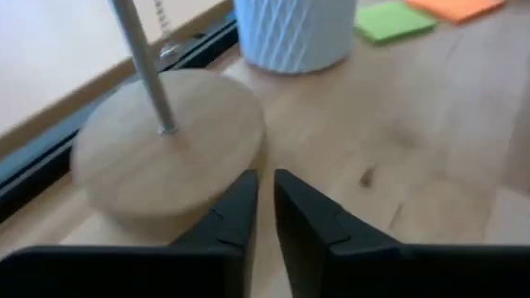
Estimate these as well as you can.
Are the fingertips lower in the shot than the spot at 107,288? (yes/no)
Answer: no
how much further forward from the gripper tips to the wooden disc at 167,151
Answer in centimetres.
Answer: 9.5 cm
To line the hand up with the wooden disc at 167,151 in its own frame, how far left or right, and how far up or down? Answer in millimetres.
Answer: 60 mm left, 30 mm down
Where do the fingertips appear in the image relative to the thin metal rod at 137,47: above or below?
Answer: below
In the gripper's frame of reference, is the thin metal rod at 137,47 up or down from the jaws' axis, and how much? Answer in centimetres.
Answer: 4.0 cm up
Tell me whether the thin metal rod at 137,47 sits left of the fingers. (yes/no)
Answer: yes
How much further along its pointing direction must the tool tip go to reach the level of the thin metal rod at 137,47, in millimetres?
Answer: 82 mm
